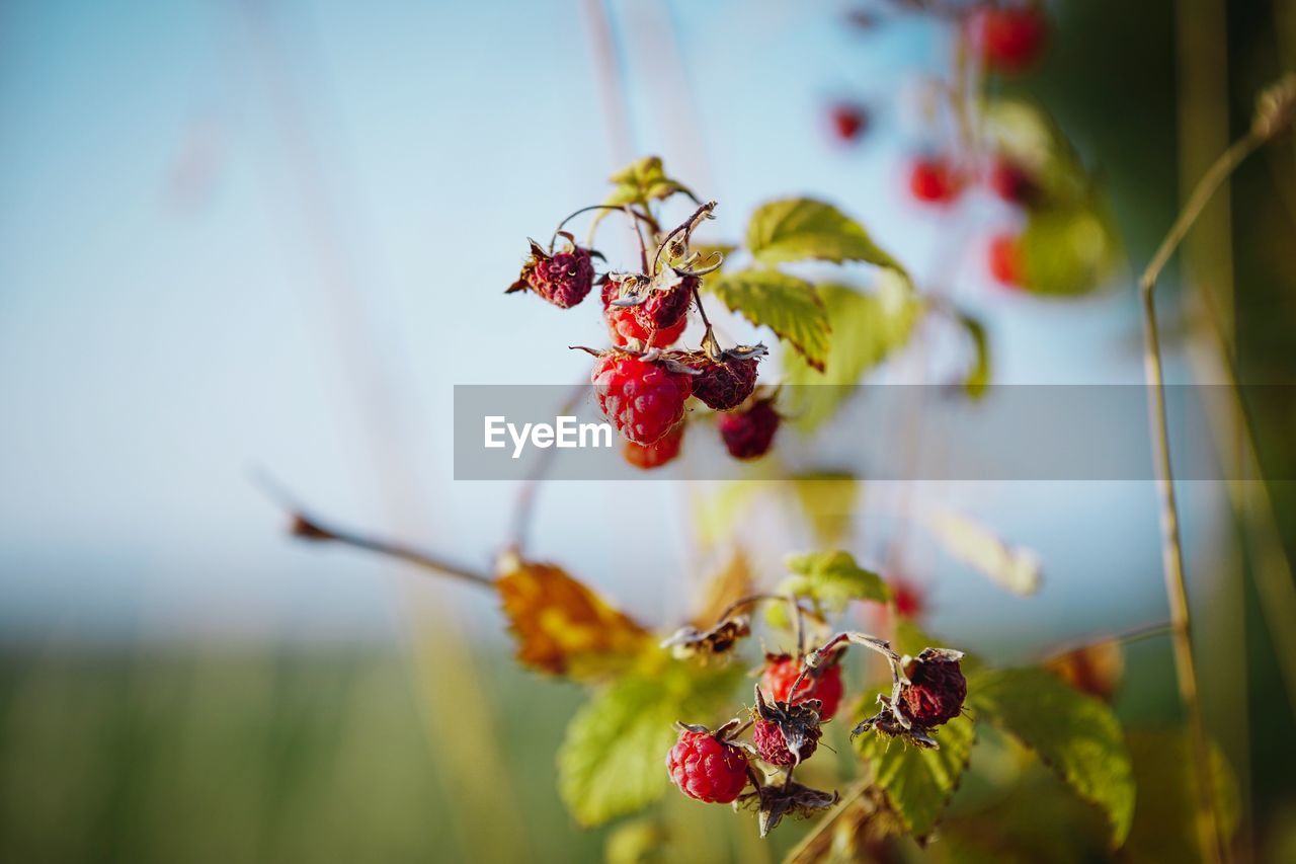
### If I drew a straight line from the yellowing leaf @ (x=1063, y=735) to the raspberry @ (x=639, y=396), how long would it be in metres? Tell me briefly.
Straight-line distance, the yellowing leaf @ (x=1063, y=735) to the raspberry @ (x=639, y=396): 0.094 metres.

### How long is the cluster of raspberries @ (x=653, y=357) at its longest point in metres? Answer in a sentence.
The length of the cluster of raspberries @ (x=653, y=357) is about 0.045 metres.

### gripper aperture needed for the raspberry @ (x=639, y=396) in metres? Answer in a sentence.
Width-wise, the raspberry @ (x=639, y=396) comes in at 0.015 metres.

